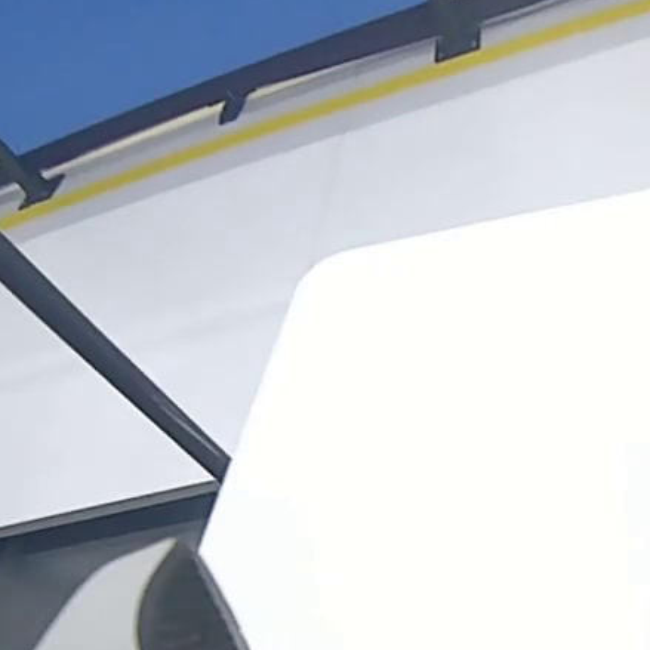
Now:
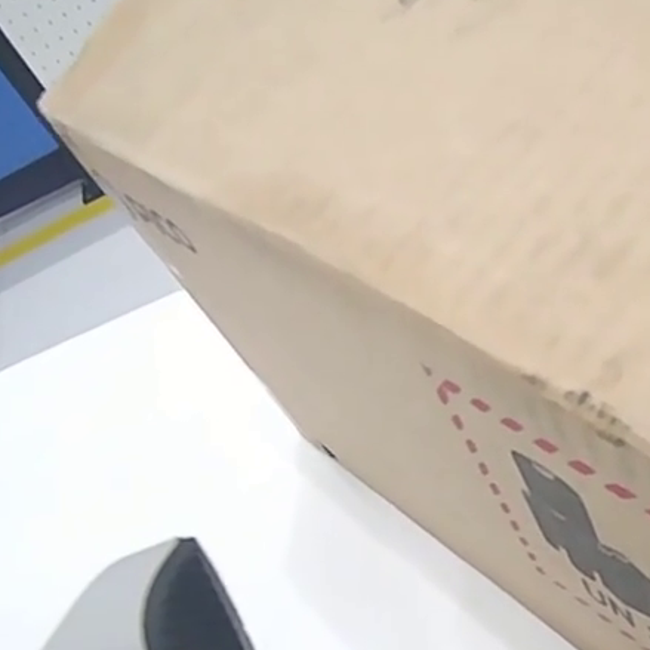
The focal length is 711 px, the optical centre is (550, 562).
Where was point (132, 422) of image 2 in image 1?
[603, 318]
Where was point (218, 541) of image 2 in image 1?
out of view
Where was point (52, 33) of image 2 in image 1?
out of view
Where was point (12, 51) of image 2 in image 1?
out of view
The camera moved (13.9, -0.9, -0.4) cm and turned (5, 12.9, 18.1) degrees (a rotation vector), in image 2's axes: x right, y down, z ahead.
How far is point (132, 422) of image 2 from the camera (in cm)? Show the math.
Same point in image 1: (603, 318)
Lens distortion: too large to triangulate
Depth ≈ 38.6 cm
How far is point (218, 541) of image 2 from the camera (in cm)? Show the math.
Same point in image 1: out of view, so can't triangulate
Depth ≈ 32.7 cm
